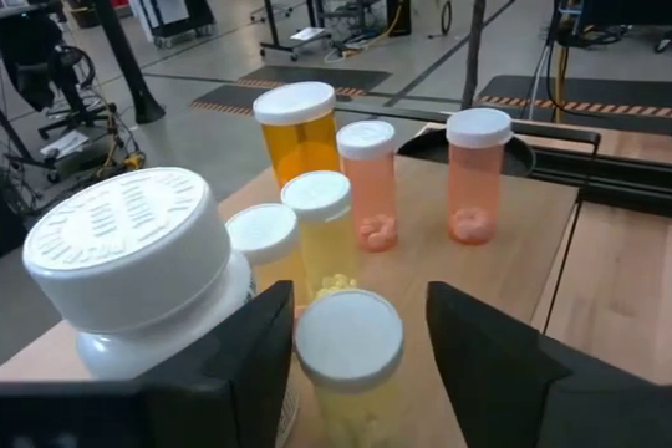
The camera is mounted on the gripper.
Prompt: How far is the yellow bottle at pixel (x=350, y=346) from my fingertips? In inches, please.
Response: Around 0.8 in to the yellow bottle at pixel (x=350, y=346).

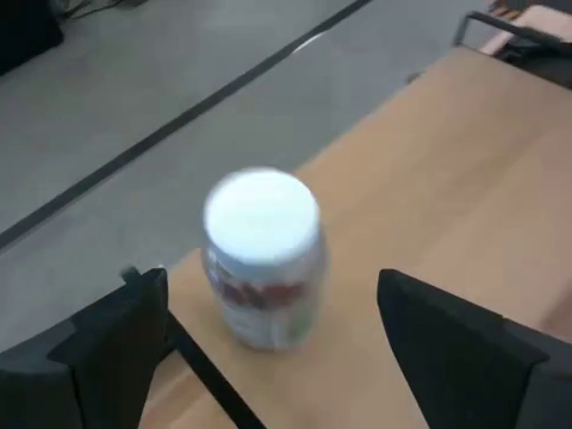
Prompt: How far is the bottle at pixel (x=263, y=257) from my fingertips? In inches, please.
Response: Around 1.8 in to the bottle at pixel (x=263, y=257).

